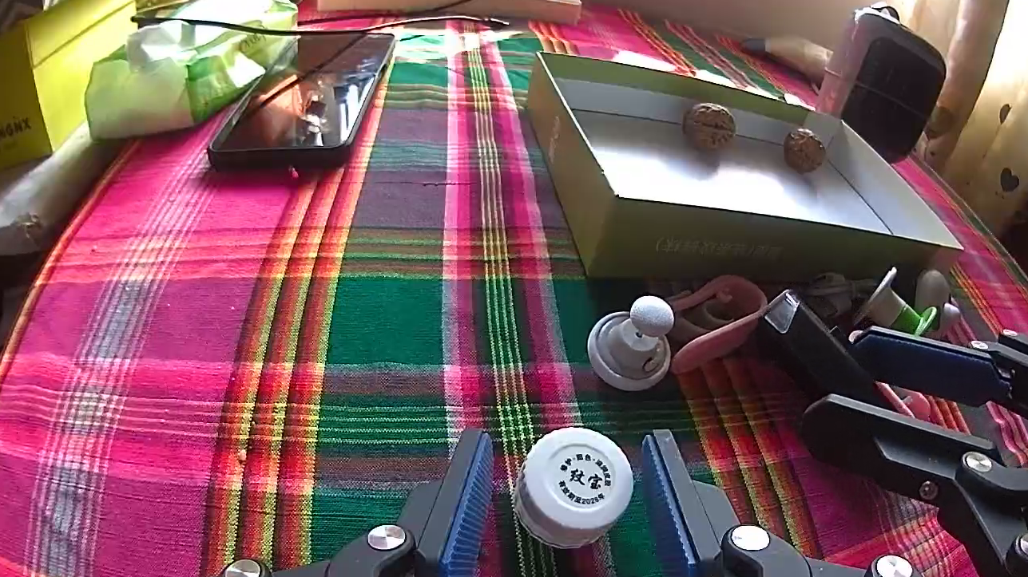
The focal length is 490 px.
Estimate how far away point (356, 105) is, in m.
0.217
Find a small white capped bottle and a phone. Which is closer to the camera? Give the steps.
Small white capped bottle: pixel (575, 485), depth ~ 10.9 cm
Phone: pixel (303, 104), depth ~ 21.1 cm
Comparison: 10.9 < 21.1
Closer to the camera: small white capped bottle
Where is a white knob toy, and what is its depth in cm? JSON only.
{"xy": [631, 340], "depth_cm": 14.3}
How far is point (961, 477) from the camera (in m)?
0.079
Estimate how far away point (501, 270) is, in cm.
17.5
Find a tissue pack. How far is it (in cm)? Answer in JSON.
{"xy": [184, 65], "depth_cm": 16.7}
